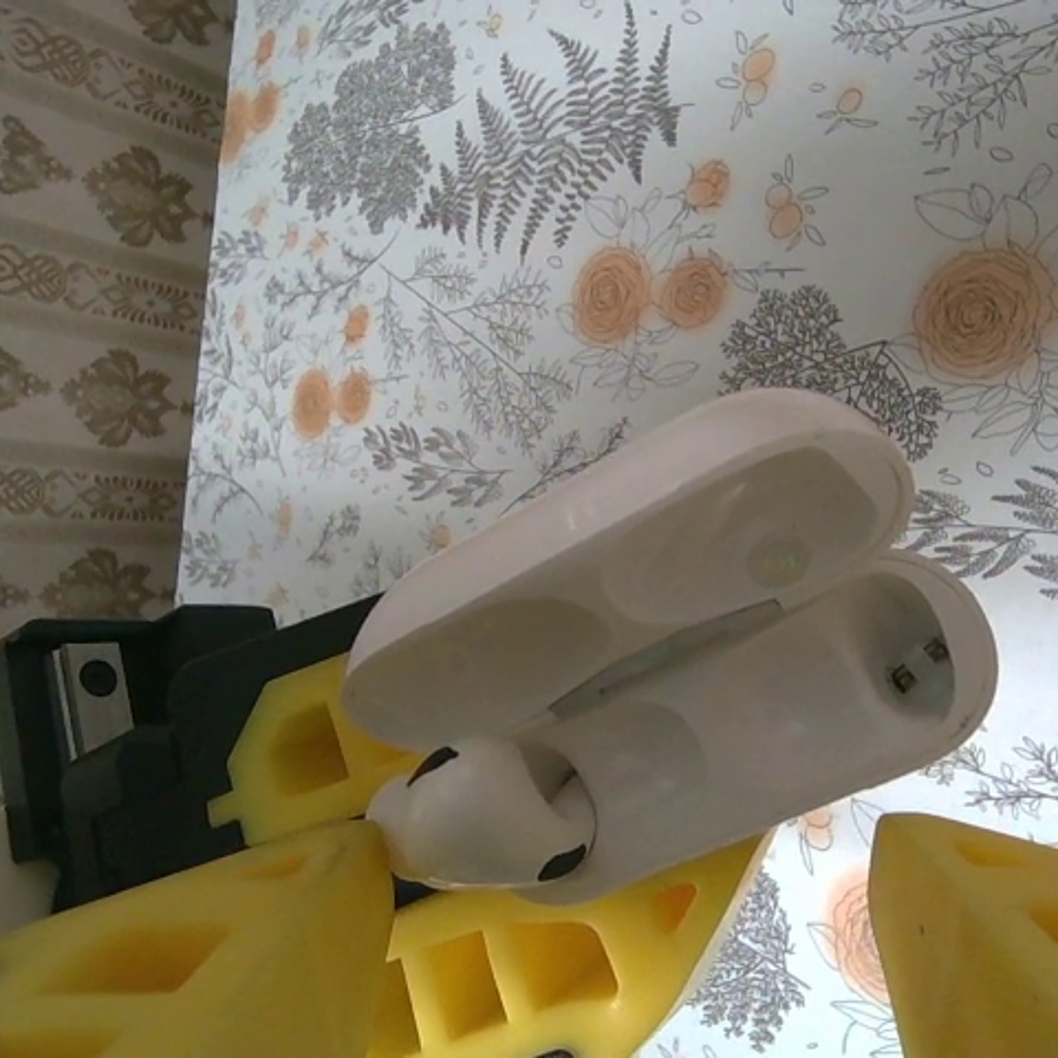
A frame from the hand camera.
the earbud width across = 15 mm
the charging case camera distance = 85 mm
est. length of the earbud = 24 mm
